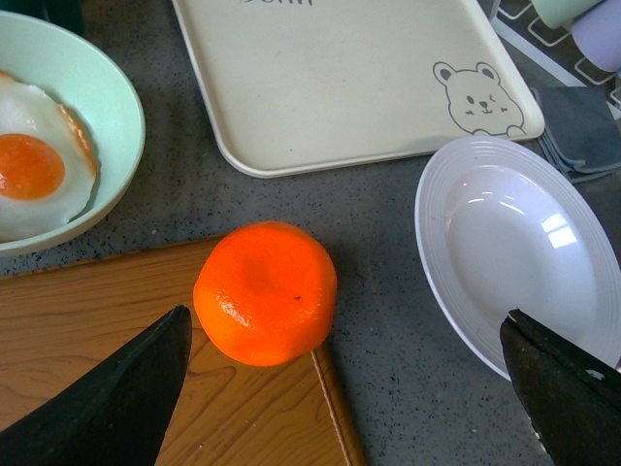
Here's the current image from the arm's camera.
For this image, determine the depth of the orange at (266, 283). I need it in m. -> 0.181 meters
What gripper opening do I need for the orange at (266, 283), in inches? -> 2.8 inches
